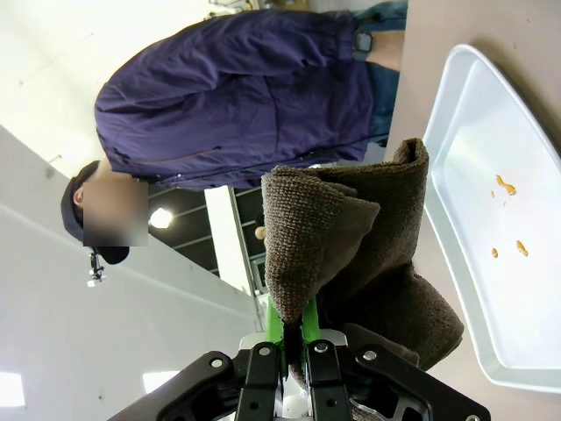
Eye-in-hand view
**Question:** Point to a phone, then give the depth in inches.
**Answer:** I can't spot any phone.

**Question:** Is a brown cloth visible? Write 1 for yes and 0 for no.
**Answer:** 1

